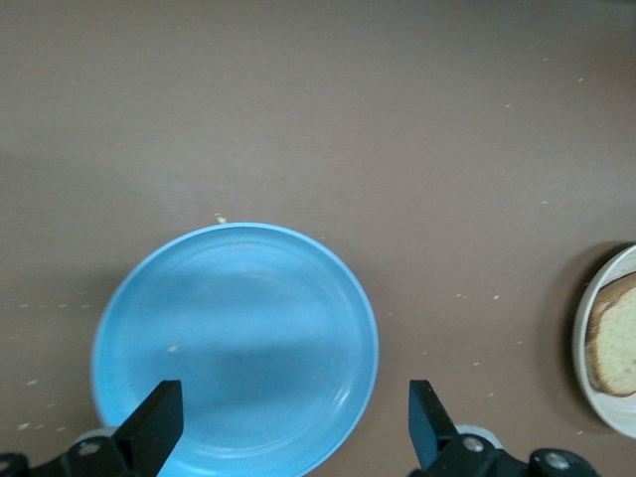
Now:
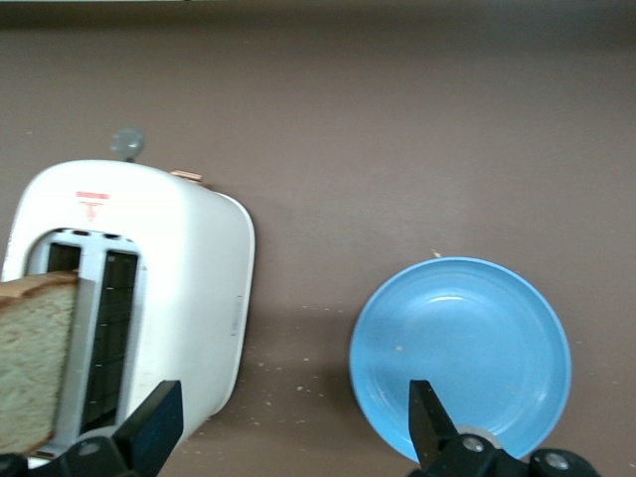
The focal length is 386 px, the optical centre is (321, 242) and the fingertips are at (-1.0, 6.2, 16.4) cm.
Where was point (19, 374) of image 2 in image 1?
out of view
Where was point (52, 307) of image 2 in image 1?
out of view
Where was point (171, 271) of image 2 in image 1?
out of view
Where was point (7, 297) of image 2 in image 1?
out of view
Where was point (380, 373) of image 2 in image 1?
[146, 382]
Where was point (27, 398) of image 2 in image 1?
out of view
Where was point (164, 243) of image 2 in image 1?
out of view
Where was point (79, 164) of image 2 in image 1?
out of view
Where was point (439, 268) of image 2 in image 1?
[223, 238]
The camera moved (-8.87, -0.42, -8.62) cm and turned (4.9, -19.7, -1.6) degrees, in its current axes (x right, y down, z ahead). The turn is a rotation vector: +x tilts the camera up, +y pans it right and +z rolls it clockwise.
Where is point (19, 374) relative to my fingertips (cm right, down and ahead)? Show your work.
Same point in image 1: out of view, so can't triangulate
Depth by eye: about 21.9 cm
Right of the camera: about -17.3 cm
Down from the camera: about 7.5 cm
From the fingertips = (right, down, depth) - fingertips = (-17.3, 7.5, 21.9) - (-1.0, 6.2, 16.4) = (-16.3, 1.3, 5.5) cm
Is that point where the fingertips would close? no
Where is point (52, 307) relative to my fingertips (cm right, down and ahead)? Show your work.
Same point in image 1: out of view, so can't triangulate
Depth by eye: about 23.7 cm
Right of the camera: about -16.7 cm
Down from the camera: about 4.0 cm
From the fingertips = (right, down, depth) - fingertips = (-16.7, 4.0, 23.7) - (-1.0, 6.2, 16.4) = (-15.7, -2.2, 7.3) cm
Is that point where the fingertips would close? no
